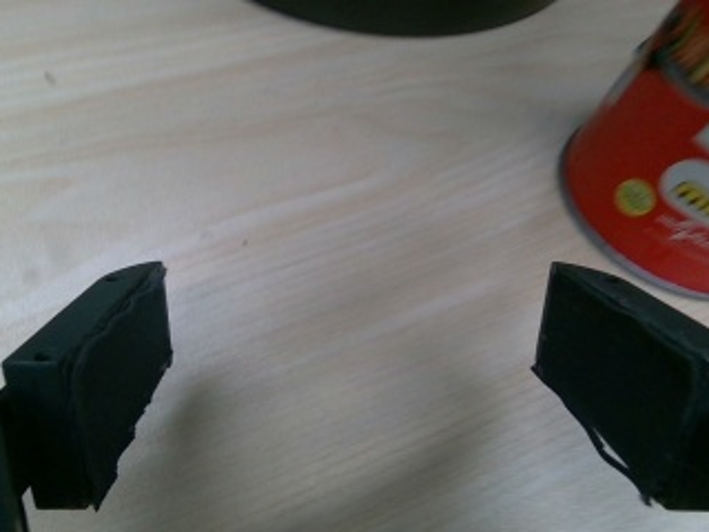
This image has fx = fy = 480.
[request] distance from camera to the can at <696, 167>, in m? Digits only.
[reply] 0.112
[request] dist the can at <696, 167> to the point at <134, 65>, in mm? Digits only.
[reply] 163
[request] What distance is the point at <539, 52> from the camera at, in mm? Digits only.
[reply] 186
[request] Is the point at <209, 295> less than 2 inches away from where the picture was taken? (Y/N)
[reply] N
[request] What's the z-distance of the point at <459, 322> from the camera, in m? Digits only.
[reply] 0.124
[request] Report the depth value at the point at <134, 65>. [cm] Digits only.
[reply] 15.6
